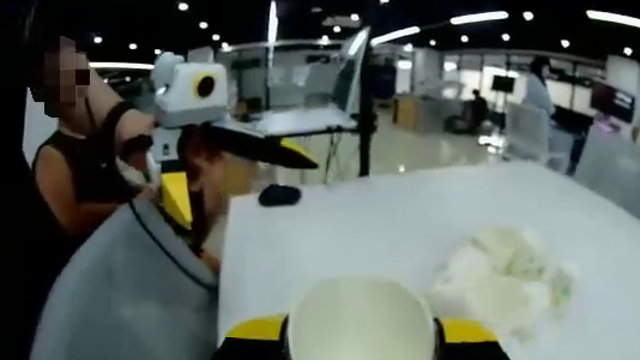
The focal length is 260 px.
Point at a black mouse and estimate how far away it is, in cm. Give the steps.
Position in the image: (278, 196)
Opposite edges: (259, 195), (300, 195)
Span in the image = 300 − 259 = 41 px
Actual span ≈ 9.2 cm
Distance from the camera = focal length × actual span ÷ span in the image = 260 × 9.2 ÷ 41 = 58.3 cm
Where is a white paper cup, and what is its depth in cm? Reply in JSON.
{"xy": [361, 331], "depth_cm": 10.0}
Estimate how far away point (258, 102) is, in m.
5.438
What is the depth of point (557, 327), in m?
0.235
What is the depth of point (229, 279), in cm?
32.8
